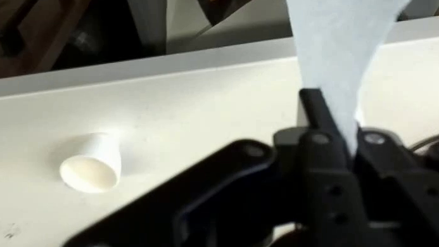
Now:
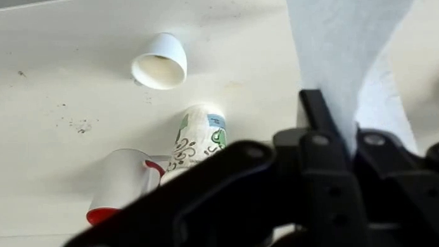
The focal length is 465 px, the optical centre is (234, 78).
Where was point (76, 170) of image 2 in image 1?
out of view
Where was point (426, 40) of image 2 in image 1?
hidden
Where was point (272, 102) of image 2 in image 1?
hidden
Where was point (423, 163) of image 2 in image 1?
on the gripper
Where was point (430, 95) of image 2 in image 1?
hidden
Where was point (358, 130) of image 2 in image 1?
on the gripper
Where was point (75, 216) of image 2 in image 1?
out of view
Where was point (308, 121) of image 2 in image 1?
on the gripper
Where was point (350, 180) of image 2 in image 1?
on the gripper
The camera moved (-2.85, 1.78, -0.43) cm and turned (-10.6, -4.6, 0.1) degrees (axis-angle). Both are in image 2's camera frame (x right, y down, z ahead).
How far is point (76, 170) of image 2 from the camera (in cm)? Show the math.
Match in image 1: out of view, so can't triangulate
Depth: about 80.8 cm
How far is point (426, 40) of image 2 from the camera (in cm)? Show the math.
Match in image 1: hidden, so can't triangulate
Depth: about 53.2 cm
